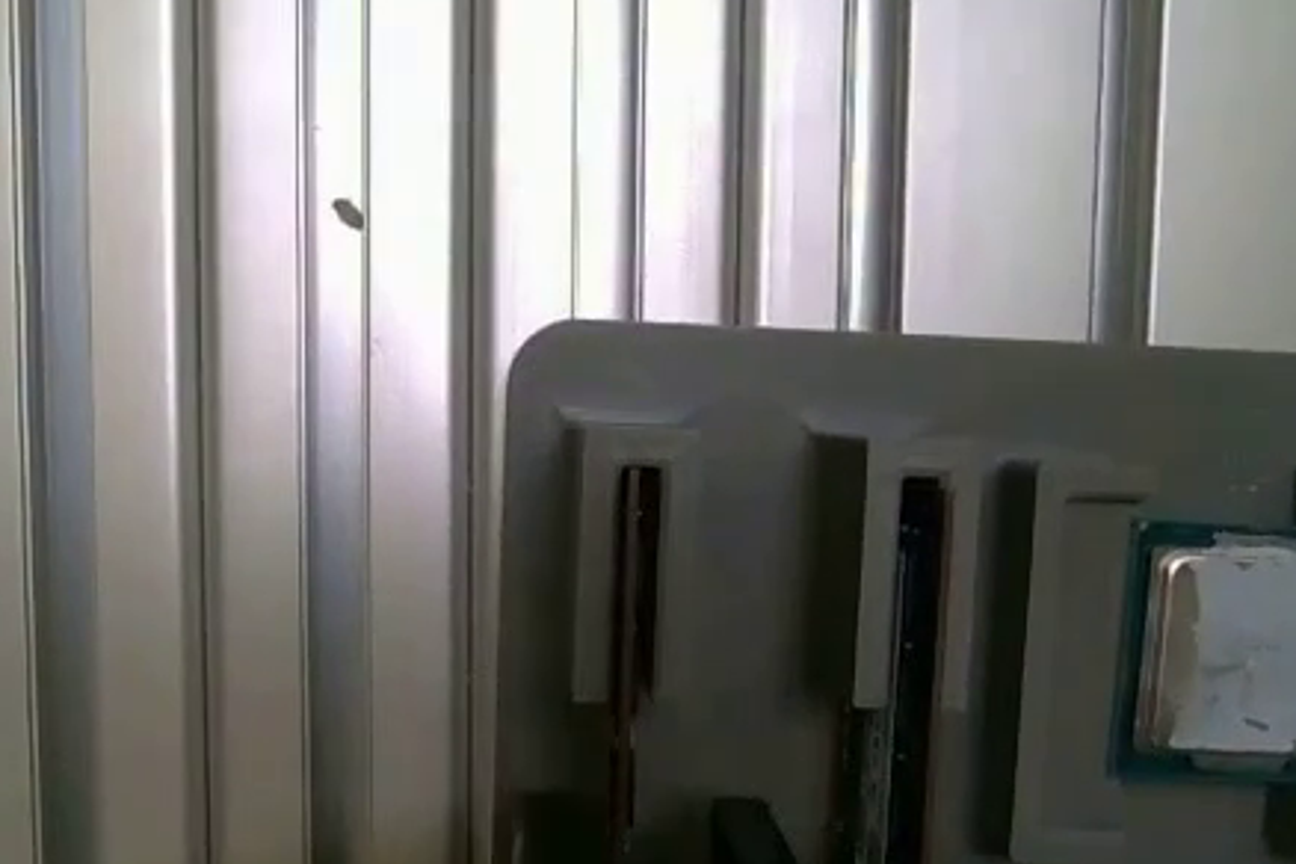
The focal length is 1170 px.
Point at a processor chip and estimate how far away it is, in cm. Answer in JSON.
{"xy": [1250, 652], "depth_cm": 16.3}
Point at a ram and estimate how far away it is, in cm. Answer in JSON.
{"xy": [631, 587], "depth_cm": 14.8}
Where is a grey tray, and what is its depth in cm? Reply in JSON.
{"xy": [770, 397], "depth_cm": 16.6}
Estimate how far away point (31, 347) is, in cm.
16.8
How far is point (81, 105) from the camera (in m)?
0.166
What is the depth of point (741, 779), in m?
0.171
